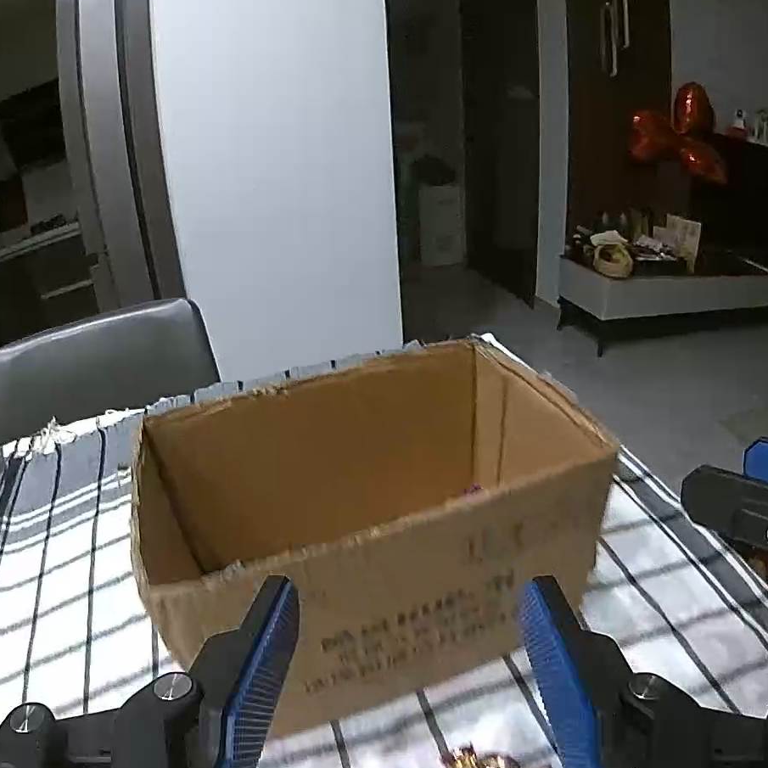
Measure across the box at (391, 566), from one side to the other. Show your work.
True size: about 20.5 cm
Edge pixels: (337, 369), (425, 688)
Size in the image = sqrt((425 - 337)^2 + (688 - 369)^2) = 331 px
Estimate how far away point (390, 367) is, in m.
0.334
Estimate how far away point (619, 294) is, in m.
2.134
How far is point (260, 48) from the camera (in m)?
0.953
